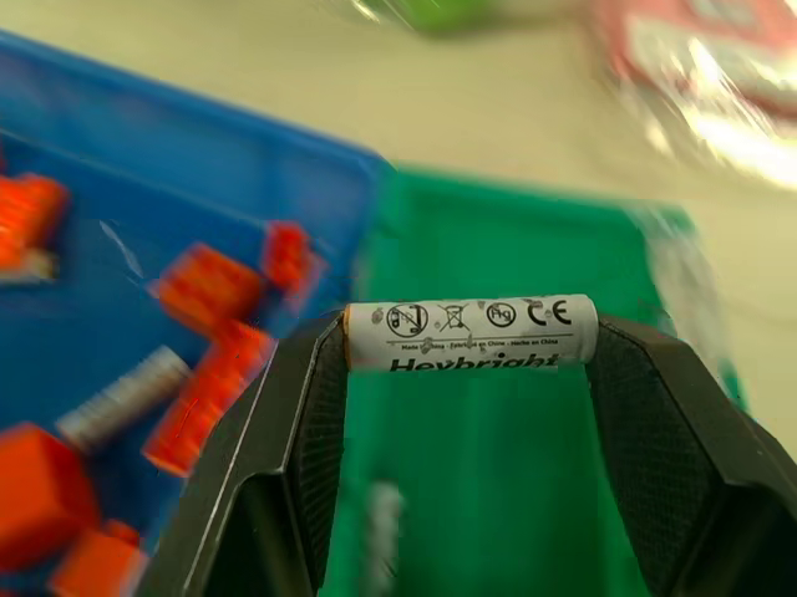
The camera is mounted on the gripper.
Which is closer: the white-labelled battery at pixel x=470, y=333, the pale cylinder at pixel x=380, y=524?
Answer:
the white-labelled battery
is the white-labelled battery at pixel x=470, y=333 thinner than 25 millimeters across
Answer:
yep
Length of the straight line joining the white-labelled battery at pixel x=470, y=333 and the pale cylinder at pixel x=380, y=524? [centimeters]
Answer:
9.0 centimeters
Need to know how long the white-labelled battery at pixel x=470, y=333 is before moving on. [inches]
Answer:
1.8 inches
